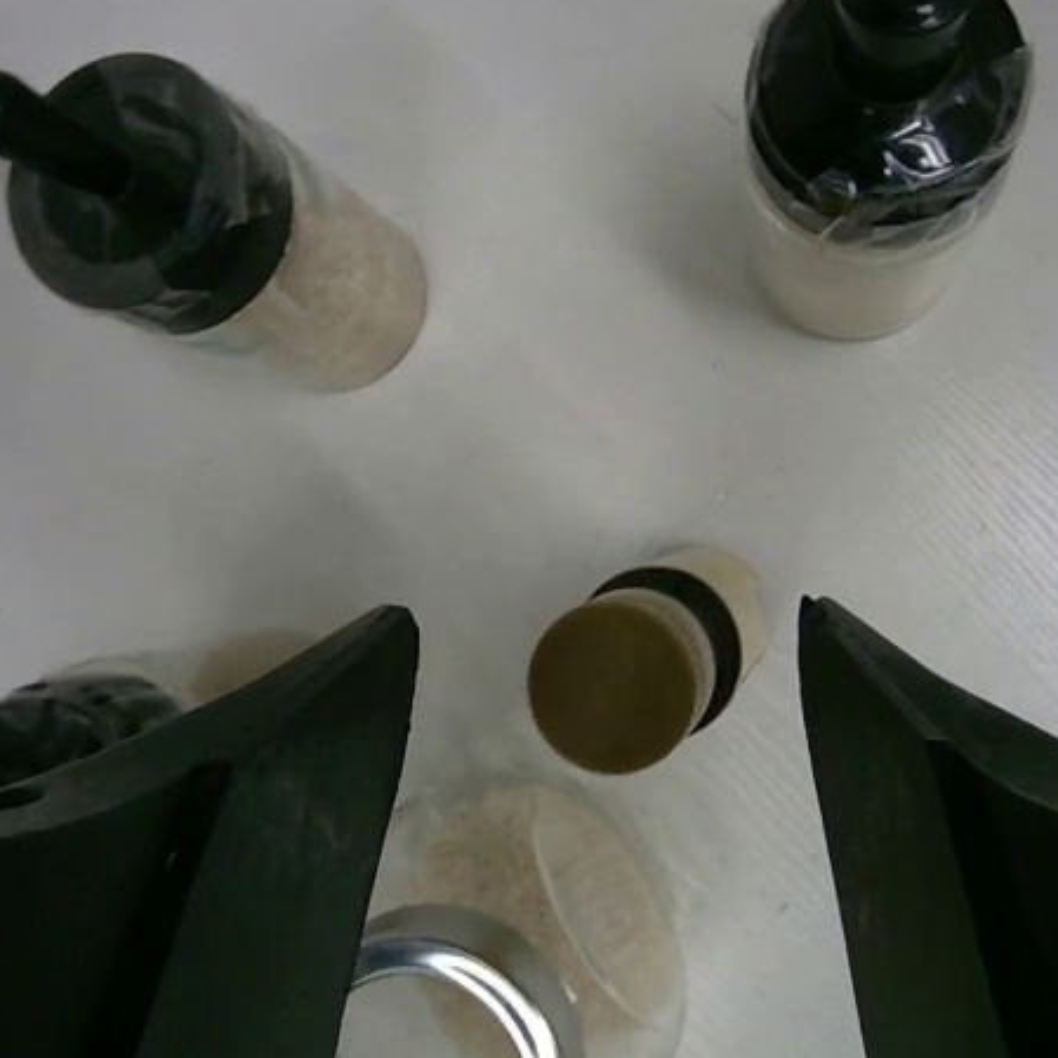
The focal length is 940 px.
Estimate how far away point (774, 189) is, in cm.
20.3
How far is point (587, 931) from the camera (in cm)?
24.7
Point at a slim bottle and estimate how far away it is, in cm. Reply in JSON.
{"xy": [894, 64], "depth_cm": 16.5}
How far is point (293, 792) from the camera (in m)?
0.098
